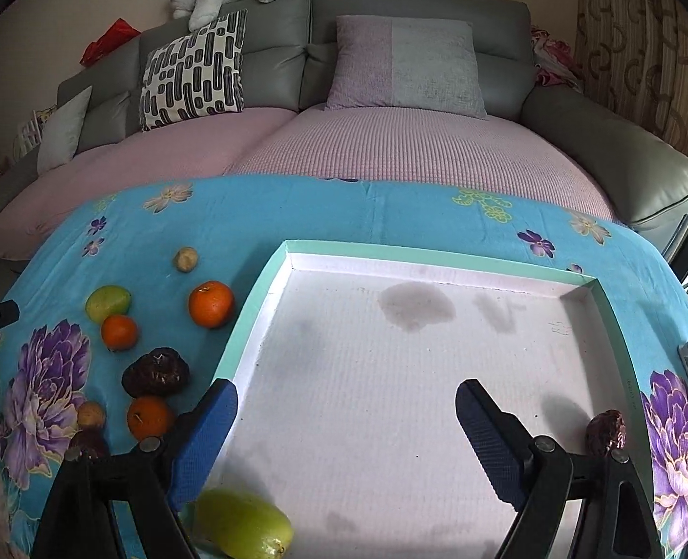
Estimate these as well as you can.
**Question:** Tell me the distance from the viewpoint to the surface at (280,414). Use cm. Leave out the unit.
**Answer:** 17.2

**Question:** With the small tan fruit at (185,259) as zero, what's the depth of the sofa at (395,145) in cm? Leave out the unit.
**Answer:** 20.0

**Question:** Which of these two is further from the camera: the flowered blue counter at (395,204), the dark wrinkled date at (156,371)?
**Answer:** flowered blue counter

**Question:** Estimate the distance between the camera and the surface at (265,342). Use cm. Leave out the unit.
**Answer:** 21.0

